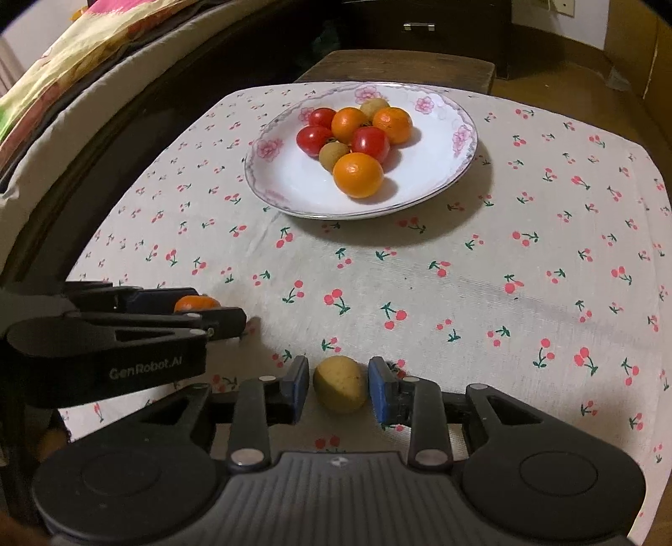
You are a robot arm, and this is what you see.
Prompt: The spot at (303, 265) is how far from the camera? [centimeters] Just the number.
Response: 21.7

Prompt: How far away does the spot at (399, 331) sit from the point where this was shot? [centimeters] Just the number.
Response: 18.1

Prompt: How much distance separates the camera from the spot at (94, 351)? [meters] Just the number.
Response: 0.079

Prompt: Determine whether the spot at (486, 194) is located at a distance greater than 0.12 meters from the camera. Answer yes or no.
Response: Yes.

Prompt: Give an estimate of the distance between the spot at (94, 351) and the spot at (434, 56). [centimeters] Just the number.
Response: 52.7

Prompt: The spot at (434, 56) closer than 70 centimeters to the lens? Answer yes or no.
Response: Yes.

